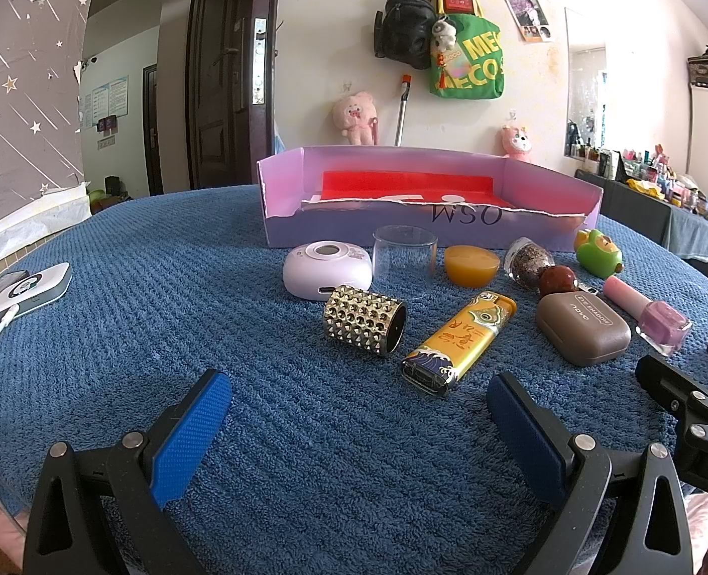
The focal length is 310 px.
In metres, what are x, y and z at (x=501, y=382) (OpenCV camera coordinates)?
(0.051, 0.033, 0.095)

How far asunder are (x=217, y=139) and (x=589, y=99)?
1.76m

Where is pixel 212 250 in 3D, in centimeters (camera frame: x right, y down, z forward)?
(-11.8, -3.1, 23.9)

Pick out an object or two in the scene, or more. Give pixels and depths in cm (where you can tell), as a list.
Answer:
- cable [8,315]
- brown eye-shadow case [581,328]: 11.7 cm
- clear cup [403,257]
- purple box [536,227]: 22.8 cm
- studded gold cylinder [365,320]: 12.5 cm
- yellow lighter [460,343]: 12.4 cm

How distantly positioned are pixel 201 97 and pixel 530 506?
1.27m

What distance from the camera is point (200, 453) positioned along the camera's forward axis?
0.08 metres

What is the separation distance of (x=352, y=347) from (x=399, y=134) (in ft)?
3.96

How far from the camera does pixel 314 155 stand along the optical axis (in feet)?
1.32

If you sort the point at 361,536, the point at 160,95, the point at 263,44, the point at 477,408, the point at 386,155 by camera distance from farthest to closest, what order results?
the point at 160,95
the point at 263,44
the point at 386,155
the point at 477,408
the point at 361,536

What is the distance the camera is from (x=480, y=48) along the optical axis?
87.2cm

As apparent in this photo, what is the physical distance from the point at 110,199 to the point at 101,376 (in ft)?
14.56

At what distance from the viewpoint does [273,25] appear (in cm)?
53.5

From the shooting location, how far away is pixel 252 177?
2.311 ft

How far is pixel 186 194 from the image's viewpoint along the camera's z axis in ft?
1.60

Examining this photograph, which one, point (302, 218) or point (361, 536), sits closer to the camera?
point (361, 536)

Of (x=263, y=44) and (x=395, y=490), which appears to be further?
(x=263, y=44)

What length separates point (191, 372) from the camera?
118 millimetres

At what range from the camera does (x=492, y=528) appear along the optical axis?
0.201 ft
